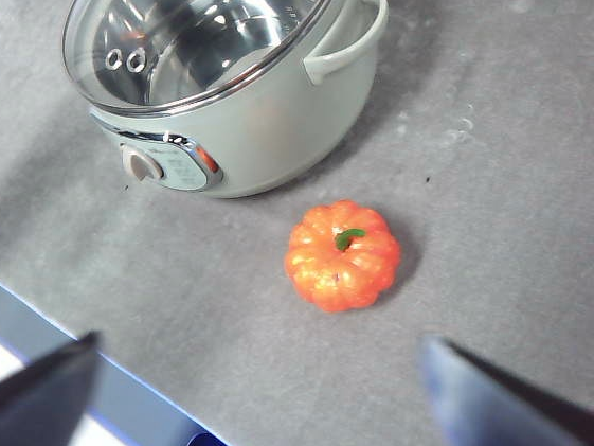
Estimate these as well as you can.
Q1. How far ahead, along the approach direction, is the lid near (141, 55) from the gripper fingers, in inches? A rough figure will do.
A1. I'd say 15 in.

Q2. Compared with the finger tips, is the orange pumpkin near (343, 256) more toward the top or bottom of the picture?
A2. The orange pumpkin near (343, 256) is closer to the top edge than the finger tips.

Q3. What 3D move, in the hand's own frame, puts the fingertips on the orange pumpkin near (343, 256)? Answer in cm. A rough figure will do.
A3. The hand-frame displacement from the fingertips to the orange pumpkin near (343, 256) is 6 cm right, 5 cm down and 19 cm forward.

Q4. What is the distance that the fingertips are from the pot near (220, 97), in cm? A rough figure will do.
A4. My estimate: 22 cm.

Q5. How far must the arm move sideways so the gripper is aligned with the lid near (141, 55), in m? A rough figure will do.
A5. About 0.12 m left.

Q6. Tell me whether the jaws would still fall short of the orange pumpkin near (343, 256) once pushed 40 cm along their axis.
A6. No.

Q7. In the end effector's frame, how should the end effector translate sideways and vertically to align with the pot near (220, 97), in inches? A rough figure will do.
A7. The sideways and vertical offset from the gripper's axis to the pot near (220, 97) is 1 in left and 2 in up.

